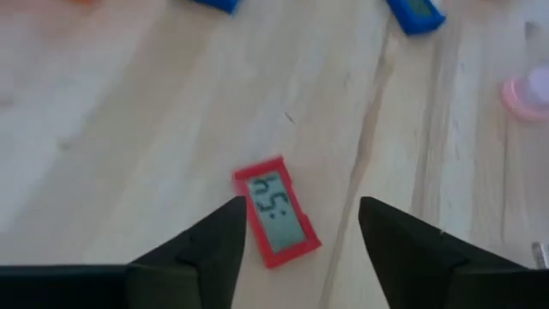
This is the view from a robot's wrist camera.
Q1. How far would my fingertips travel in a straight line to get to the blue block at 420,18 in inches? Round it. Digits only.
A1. 9

